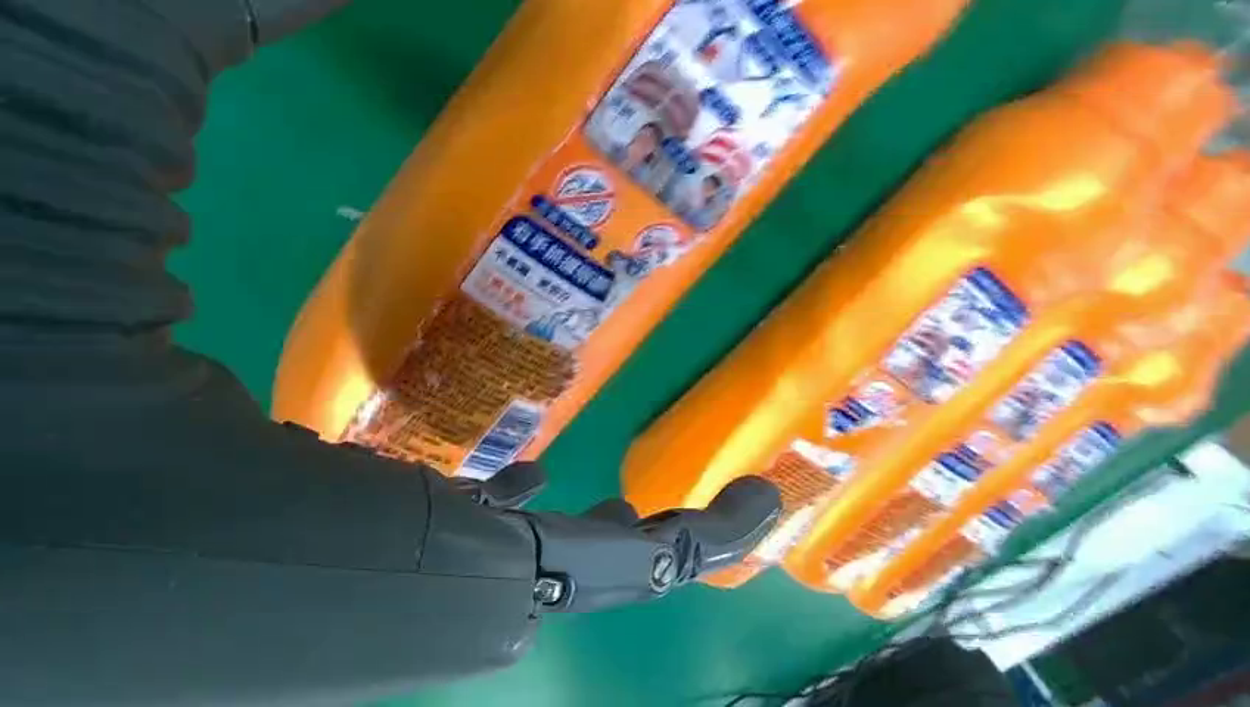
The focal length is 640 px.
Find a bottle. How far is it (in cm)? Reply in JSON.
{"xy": [1004, 212], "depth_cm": 22.2}
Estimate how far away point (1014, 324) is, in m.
0.25
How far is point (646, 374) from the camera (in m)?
0.28
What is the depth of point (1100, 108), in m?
0.22
